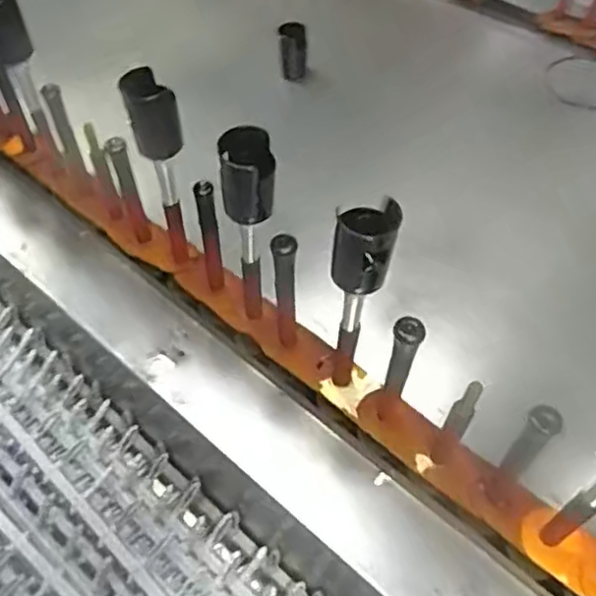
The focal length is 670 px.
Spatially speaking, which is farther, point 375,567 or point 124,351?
point 124,351

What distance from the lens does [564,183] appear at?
0.942 m

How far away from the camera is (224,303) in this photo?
0.670 metres

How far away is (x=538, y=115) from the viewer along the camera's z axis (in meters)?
0.895

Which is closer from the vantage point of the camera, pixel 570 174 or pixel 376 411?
pixel 376 411

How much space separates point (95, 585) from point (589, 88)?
83.4cm

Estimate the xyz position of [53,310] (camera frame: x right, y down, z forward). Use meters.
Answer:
(-0.287, 0.014, 0.782)

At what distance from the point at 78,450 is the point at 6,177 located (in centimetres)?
34.4

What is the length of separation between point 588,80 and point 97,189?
65.2 cm

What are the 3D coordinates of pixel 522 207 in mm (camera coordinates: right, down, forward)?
(321, -130, 964)

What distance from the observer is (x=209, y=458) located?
0.751 meters

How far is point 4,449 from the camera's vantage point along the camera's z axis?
733mm

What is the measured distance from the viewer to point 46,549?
0.675 meters

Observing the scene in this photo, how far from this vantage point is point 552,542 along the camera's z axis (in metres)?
0.525

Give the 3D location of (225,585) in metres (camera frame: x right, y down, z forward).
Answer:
(-0.068, 0.270, 0.645)

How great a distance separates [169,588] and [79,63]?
2.738ft

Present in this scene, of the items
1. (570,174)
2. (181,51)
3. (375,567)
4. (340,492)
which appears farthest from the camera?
(181,51)

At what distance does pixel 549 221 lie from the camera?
38.91 inches

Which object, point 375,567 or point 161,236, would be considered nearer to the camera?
point 375,567

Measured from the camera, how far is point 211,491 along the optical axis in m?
0.731

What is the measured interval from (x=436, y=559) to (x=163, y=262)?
0.386 metres

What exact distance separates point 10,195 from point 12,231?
7.7 centimetres

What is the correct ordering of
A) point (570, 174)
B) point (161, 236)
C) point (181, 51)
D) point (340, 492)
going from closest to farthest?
point (340, 492) < point (161, 236) < point (570, 174) < point (181, 51)
